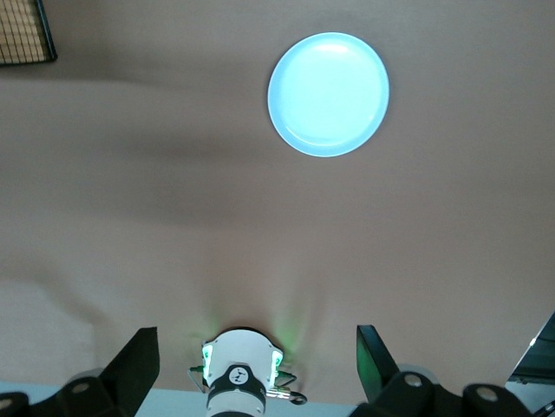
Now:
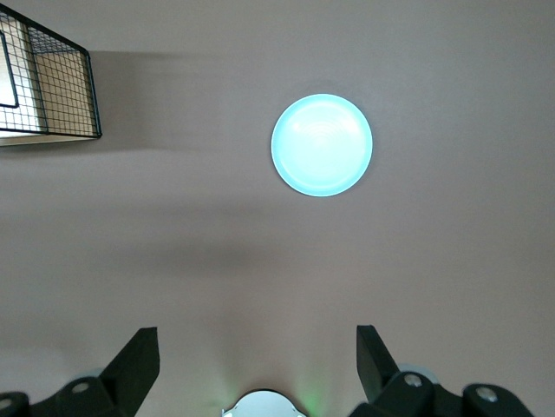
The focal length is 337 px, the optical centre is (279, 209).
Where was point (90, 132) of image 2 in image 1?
[41, 54]
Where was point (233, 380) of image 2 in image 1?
[214, 317]
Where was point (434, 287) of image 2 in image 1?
[422, 253]
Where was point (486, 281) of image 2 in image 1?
[473, 252]
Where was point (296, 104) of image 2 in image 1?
[303, 42]
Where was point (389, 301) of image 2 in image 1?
[375, 263]
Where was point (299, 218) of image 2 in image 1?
[293, 175]
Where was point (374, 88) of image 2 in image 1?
[402, 29]
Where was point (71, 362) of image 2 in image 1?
[52, 294]
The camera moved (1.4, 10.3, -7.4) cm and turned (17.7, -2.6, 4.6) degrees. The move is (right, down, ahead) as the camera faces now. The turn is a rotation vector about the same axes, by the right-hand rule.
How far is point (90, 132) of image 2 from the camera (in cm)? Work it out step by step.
Same point in image 1: (41, 54)
Lens distortion: small
Without the rotation = (41, 54) rotated by (-17.7, 2.6, -4.6) degrees = (74, 187)
Disparity in y = 187 - 132 = 55 px
Pixels from centre = 187 - 209 = -22 px
Depth = (focal length * move down - pixels from centre * move ahead) / disparity = (337 * 10.3 - (-22) * (-7.4)) / 55 = (3471.1 - 162.8) / 55 = 3308.3 / 55 = 60.2 cm
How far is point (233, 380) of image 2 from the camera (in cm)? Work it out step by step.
Same point in image 1: (214, 317)
Lens distortion: small
Without the rotation = (214, 317) rotated by (-17.7, 2.6, -4.6) degrees = (235, 453)
Disparity in y = 453 - 380 = 73 px
Pixels from centre = 453 - 209 = 244 px
Depth = (focal length * move down - pixels from centre * move ahead) / disparity = (337 * 10.3 - 244 * (-7.4)) / 73 = (3471.1 - (-1805.6)) / 73 = 5276.7 / 73 = 72.3 cm
